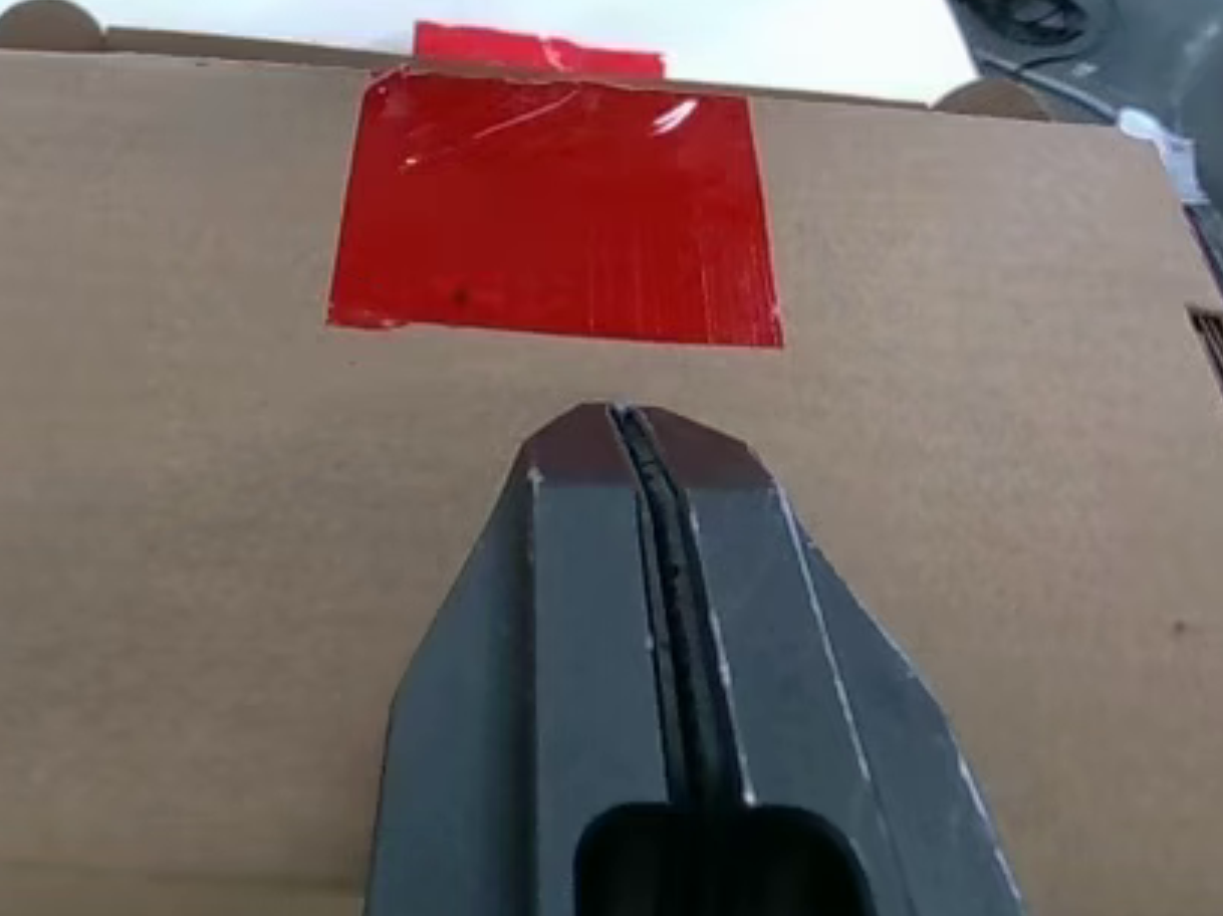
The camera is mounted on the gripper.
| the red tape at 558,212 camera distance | 5.0 in |
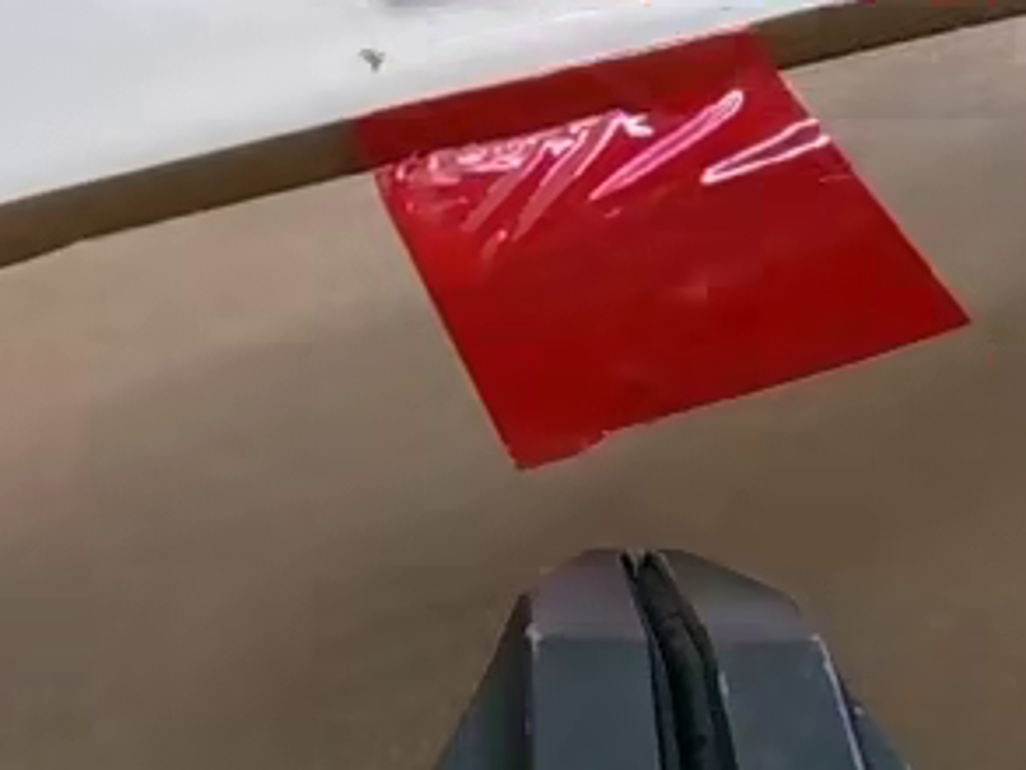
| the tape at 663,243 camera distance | 5.4 in |
